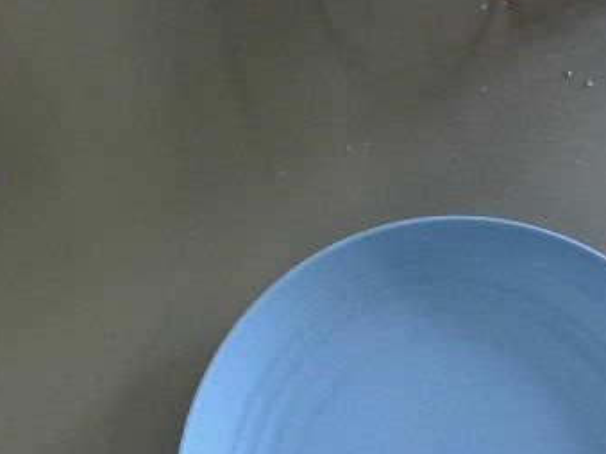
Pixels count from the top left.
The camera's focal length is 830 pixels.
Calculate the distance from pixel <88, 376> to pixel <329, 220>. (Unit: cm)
12.4
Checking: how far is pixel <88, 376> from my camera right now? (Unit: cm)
33.7
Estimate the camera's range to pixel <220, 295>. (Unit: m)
0.354
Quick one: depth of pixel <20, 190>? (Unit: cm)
35.7
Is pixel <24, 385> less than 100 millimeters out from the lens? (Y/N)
N.
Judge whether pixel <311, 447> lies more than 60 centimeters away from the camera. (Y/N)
N.
